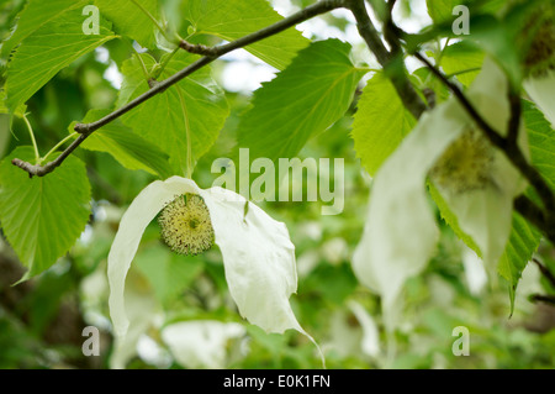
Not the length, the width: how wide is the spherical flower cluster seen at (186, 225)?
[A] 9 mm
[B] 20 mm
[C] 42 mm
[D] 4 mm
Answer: B
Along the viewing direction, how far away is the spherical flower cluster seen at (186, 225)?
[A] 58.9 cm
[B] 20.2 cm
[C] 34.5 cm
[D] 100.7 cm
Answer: C
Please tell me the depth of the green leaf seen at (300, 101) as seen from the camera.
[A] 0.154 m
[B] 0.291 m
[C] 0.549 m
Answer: B
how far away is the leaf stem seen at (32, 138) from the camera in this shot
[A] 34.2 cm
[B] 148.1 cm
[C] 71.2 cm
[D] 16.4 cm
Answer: A
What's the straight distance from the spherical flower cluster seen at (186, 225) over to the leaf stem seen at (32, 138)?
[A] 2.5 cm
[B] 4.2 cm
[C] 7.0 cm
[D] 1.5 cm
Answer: C
